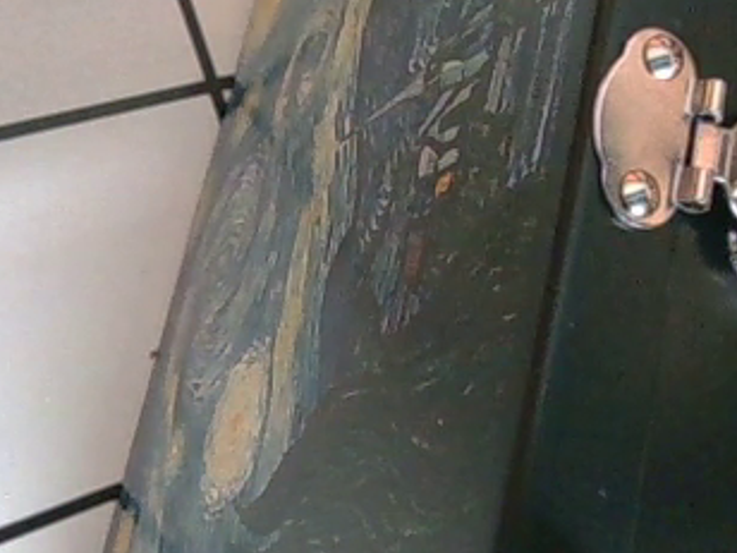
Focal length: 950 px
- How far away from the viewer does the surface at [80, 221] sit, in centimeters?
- 25.5 cm or so.
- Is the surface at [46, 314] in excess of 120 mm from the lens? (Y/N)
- Y
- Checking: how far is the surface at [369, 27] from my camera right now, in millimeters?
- 166 mm.
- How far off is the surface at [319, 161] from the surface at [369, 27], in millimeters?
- The distance is about 25 mm.
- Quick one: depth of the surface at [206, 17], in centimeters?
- Roughly 27.9 cm.
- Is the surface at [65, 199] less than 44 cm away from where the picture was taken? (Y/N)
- Y
